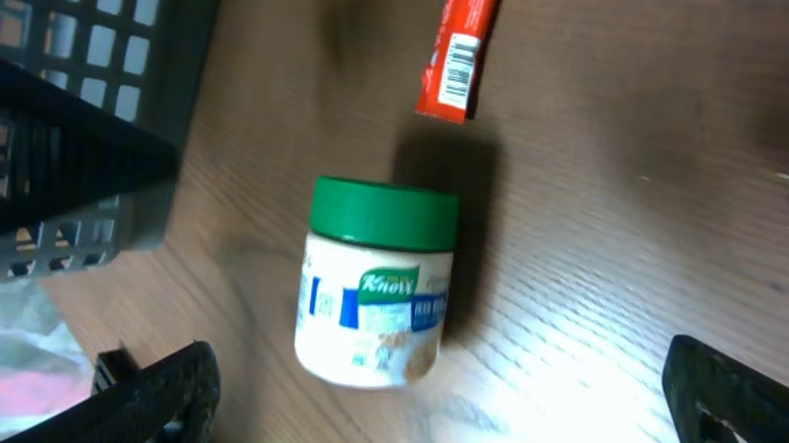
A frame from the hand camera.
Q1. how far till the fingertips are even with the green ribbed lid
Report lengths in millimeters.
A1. In the pointing direction, the distance still to close between the jaws and the green ribbed lid is 85 mm.

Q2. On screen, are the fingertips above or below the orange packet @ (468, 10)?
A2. In the picture, the fingertips are below the orange packet @ (468, 10).

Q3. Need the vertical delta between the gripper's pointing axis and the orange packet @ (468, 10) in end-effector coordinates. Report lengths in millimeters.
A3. Looking through the wrist camera, the vertical separation between the gripper's forward line and the orange packet is 74 mm up.

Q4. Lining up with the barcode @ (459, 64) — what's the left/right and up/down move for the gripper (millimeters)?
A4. To point right at the barcode @ (459, 64), I need to shift 11 mm to the right and 50 mm up.

